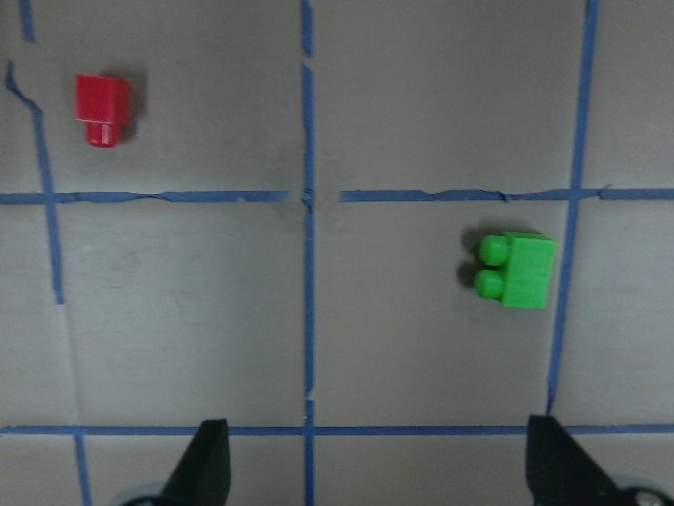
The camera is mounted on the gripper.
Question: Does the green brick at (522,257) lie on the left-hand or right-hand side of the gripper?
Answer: right

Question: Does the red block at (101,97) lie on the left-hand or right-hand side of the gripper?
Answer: left

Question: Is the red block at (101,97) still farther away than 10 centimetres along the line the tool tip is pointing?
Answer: yep

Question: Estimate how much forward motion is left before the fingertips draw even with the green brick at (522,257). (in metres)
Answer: roughly 0.263 metres

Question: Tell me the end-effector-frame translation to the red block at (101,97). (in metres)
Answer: 0.207 metres to the left, 0.163 metres up and 0.253 metres forward

